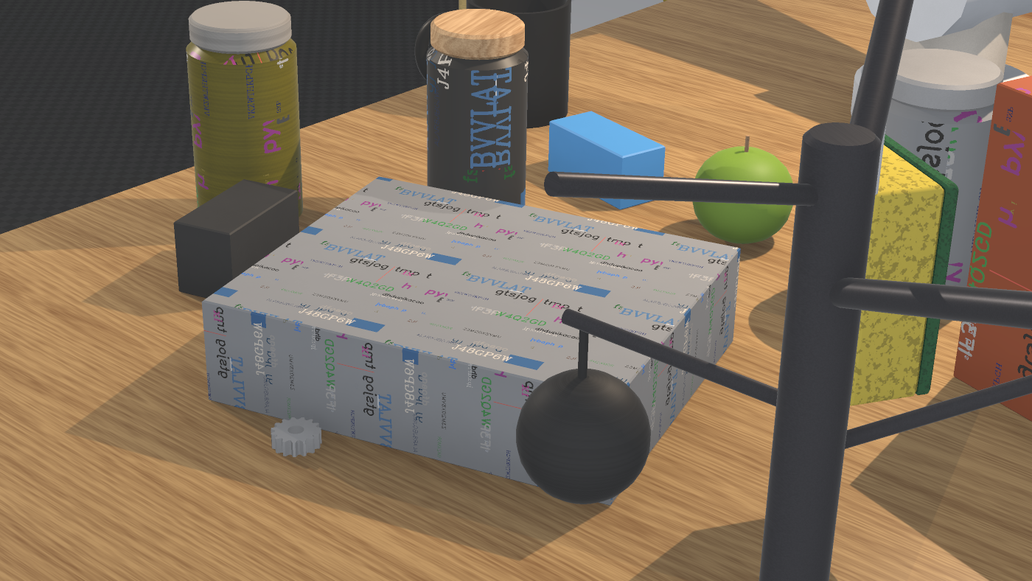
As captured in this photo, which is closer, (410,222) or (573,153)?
(410,222)

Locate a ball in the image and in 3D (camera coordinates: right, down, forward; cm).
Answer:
(583,436), at (2.4, 5.2, 60.8)

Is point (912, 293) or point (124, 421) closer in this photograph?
point (912, 293)

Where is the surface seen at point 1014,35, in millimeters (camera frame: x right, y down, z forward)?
(417, -213, 1426)

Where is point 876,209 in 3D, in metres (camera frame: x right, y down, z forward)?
(0.145, -0.033, 0.684)

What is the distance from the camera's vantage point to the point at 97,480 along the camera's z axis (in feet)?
2.595

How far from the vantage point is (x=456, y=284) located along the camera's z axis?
0.854m

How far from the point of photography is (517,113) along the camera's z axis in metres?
1.019

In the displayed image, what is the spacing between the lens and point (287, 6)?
383.7 cm

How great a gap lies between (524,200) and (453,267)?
0.637ft

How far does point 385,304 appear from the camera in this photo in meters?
0.832

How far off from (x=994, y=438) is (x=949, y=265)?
134 mm

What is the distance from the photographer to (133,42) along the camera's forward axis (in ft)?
11.768

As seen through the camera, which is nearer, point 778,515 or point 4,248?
point 778,515

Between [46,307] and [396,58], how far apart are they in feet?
8.596

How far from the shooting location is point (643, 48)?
54.26 inches

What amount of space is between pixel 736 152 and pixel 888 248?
0.335 m

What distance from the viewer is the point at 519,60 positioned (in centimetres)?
100.8
